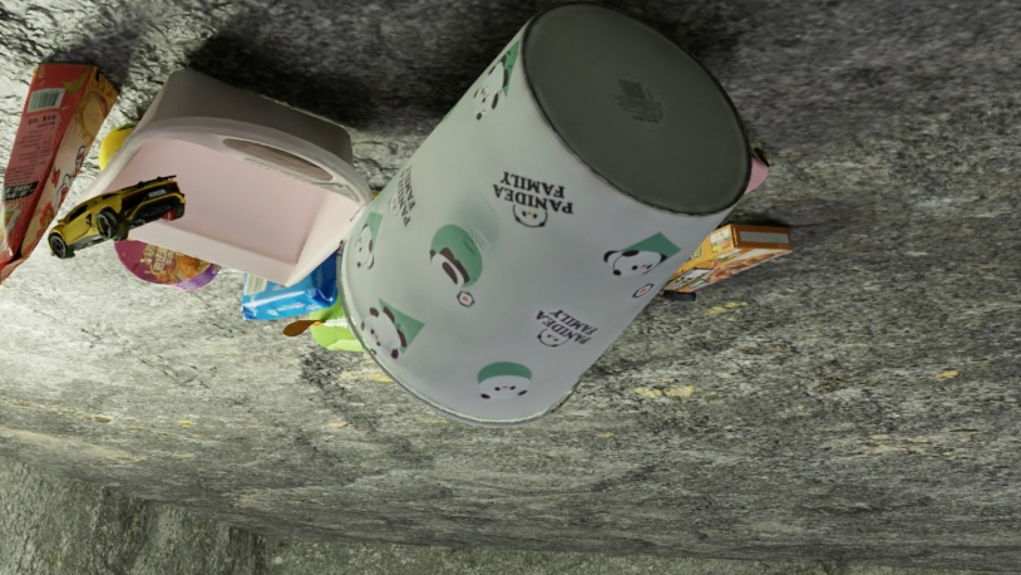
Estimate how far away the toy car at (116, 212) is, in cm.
95.5
